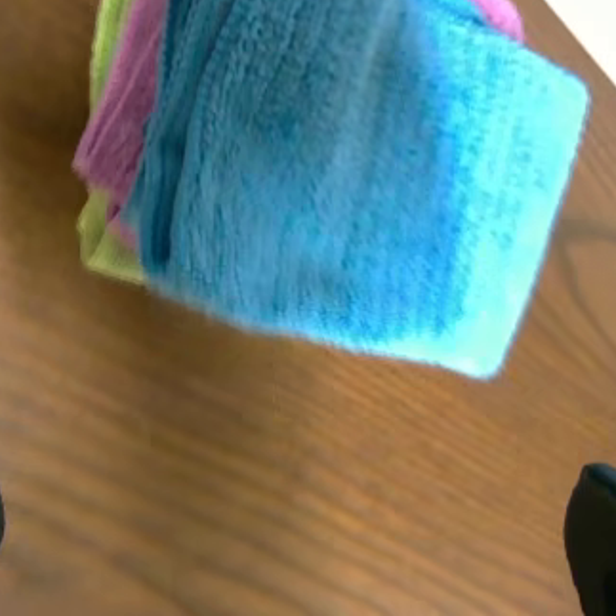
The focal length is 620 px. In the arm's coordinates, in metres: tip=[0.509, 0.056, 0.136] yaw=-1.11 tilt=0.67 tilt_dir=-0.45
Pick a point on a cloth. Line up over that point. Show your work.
Cloth: at (363, 132)
Going straight down, the gripper lands at: (53, 344)
Error right in the image ≈ 0.070 m
Error up in the image ≈ 0.069 m
Image right, in the arm's axes = (cos(yaw), sin(yaw)) = (cos(-1.11), sin(-1.11)) = (0.445, -0.896)
Image up, in the arm's axes = (-sin(yaw), cos(yaw)) = (0.896, 0.445)
Move = error right × image right + error up × image up = 0.070 × (0.445, -0.896) + 0.069 × (0.896, 0.445) = (0.093, -0.032) m
Goal = tip + move = (0.509, 0.056) + (0.093, -0.032) = (0.602, 0.024) m
Distance to move = √(0.093² + (-0.032)²) = 0.098 m
Lined up already (within 0.02 m)? 0.098 ≥ 0.02, so no
